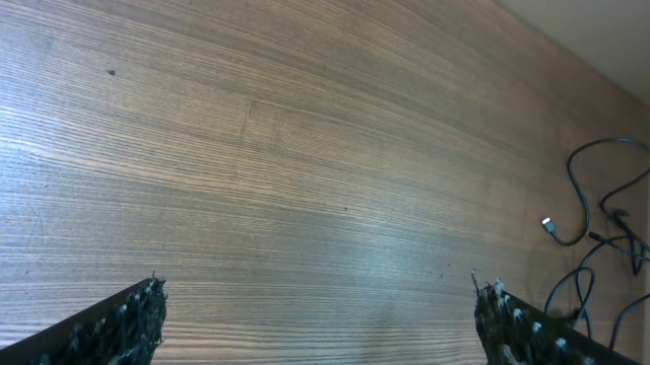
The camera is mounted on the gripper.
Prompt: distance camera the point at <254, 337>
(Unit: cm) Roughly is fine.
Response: The point at <254, 337> is at a depth of 33 cm.

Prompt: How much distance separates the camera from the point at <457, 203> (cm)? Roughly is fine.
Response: In camera coordinates, the point at <457, 203> has a depth of 47 cm.

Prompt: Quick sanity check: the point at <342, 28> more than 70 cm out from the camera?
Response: nope

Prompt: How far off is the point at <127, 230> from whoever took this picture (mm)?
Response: Relative to the camera, the point at <127, 230> sits at a depth of 281 mm.

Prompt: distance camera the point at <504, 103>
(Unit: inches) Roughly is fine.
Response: The estimated depth of the point at <504, 103> from the camera is 21 in.

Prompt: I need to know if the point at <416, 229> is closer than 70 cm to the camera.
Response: yep

